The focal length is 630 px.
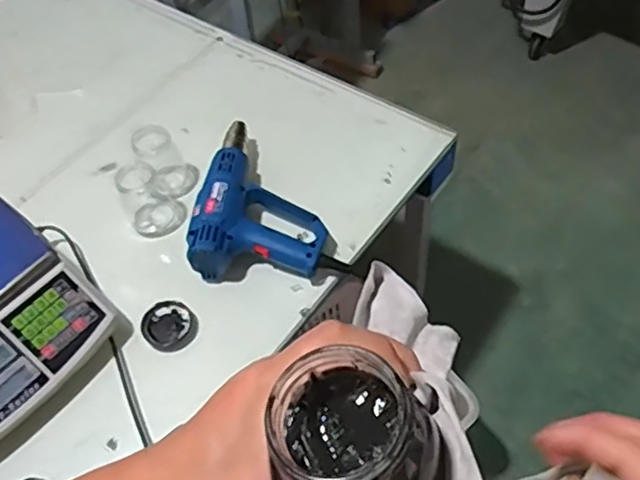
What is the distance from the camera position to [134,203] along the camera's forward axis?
2.987ft

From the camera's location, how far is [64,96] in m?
1.094

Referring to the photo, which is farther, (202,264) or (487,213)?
(487,213)

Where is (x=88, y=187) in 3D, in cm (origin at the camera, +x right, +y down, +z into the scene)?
(-35.6, -8.1, 98.8)

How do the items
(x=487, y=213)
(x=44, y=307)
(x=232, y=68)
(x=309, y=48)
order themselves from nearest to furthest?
(x=44, y=307), (x=232, y=68), (x=487, y=213), (x=309, y=48)

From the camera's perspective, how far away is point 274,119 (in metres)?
1.030

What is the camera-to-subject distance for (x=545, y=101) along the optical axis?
6.136 ft

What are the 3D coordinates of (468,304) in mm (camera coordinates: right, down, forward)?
(337, 147, 1429)

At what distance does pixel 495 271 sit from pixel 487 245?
61 mm

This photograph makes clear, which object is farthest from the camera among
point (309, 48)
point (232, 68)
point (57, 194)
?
point (309, 48)

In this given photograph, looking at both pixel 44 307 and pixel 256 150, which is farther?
pixel 256 150

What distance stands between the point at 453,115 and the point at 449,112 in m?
0.022

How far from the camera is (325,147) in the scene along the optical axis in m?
0.986

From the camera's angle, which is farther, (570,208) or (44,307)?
(570,208)

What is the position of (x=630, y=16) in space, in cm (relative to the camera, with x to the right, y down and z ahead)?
(88.6, -63.8, 181.0)

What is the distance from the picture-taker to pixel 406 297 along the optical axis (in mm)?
324

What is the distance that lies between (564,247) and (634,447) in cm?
147.1

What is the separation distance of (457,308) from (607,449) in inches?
47.37

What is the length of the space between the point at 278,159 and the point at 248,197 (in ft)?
0.406

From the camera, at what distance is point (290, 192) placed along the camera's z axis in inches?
37.19

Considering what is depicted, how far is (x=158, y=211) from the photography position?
92.1 centimetres

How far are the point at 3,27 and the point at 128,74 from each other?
28.9 cm

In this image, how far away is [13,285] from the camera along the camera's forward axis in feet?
2.408
